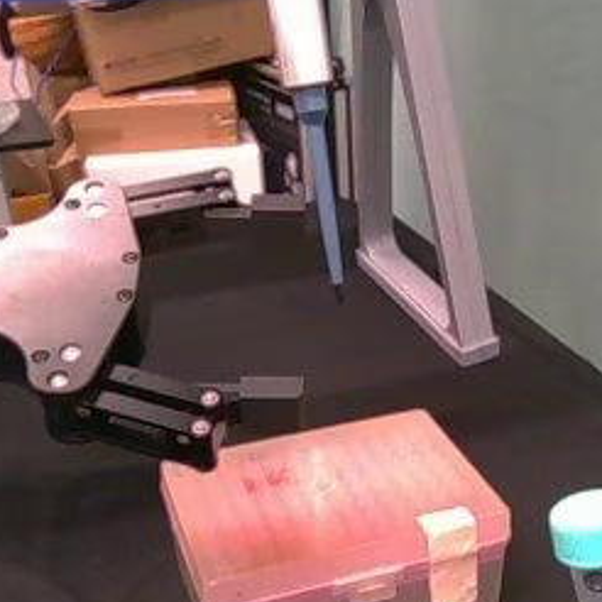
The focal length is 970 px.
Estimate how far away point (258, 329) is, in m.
0.601
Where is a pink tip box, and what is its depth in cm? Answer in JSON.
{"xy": [316, 534], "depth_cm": 34.5}
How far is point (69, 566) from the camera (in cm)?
40.7
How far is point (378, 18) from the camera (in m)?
0.532
